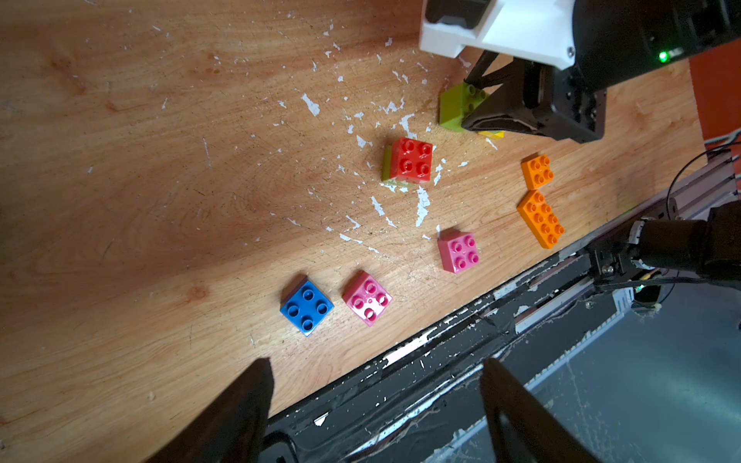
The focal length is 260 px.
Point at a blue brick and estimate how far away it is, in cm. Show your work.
Position in the image: (306, 306)
Endpoints: (291, 293), (321, 321)
Apparent size = √((321 − 291)² + (321 − 293)²) = 41 px
Actual size ≈ 3.3 cm
Depth = focal length × actual size ÷ apparent size = 260 × 3.3 ÷ 41 = 20.9 cm
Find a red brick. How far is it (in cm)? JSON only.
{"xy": [413, 160], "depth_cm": 22.4}
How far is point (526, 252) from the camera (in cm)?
31.5
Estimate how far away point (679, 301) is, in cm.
41.9
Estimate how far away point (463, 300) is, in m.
0.284
